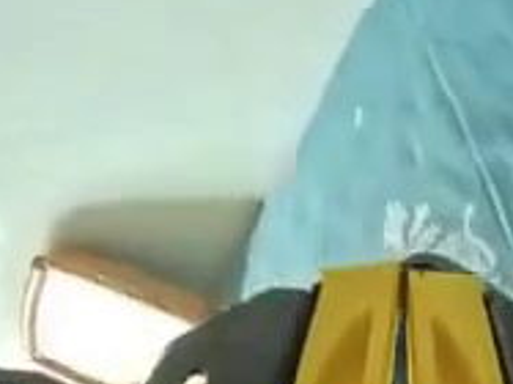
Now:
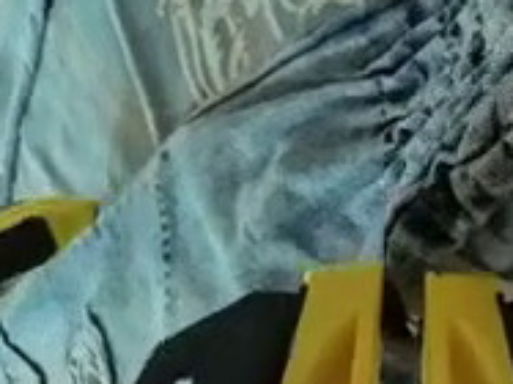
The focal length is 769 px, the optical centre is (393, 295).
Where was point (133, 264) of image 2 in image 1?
out of view
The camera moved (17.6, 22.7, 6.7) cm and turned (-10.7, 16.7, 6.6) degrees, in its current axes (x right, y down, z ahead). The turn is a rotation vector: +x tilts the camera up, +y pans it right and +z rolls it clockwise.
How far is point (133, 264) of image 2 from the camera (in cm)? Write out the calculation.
Same point in image 1: out of view, so can't triangulate
Estimated depth ≈ 39.6 cm
